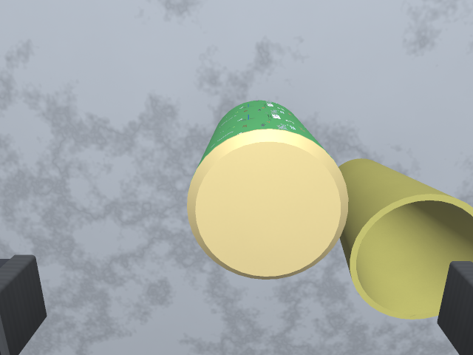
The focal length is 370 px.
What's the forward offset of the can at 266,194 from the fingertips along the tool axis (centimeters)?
5.7cm
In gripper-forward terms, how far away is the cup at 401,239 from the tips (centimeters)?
13.1cm
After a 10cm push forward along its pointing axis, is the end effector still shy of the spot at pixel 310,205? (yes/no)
no
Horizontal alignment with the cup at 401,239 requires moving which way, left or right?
right
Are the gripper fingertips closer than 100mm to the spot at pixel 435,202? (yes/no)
no
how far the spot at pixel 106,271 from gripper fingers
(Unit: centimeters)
23.5cm
